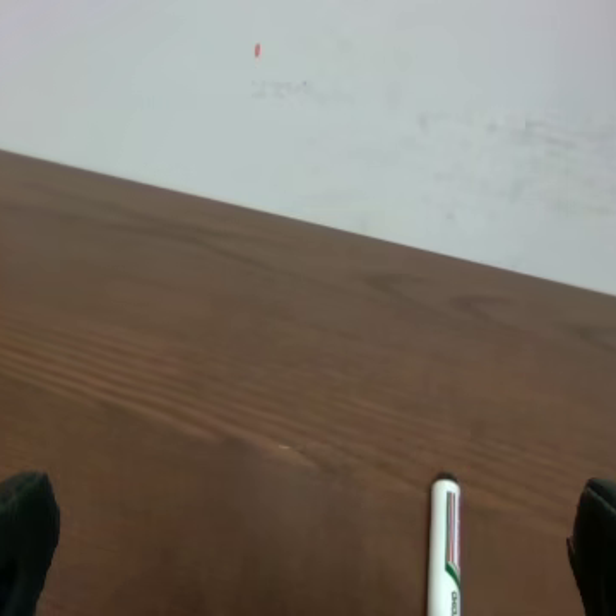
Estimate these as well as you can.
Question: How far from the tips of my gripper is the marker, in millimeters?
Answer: 197 millimeters

